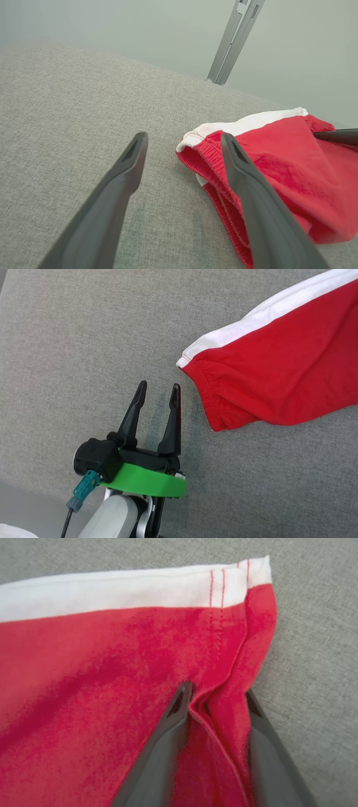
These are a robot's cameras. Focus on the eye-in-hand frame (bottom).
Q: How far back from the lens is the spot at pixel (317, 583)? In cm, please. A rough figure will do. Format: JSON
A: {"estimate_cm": 9}
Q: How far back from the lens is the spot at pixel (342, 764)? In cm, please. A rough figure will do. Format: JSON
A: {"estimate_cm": 7}
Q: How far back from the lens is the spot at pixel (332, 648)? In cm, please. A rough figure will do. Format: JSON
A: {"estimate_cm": 8}
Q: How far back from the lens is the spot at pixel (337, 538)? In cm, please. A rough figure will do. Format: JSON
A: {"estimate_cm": 10}
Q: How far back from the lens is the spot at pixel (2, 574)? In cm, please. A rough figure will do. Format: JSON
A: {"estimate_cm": 12}
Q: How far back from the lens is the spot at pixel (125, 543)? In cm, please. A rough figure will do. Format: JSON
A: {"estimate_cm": 11}
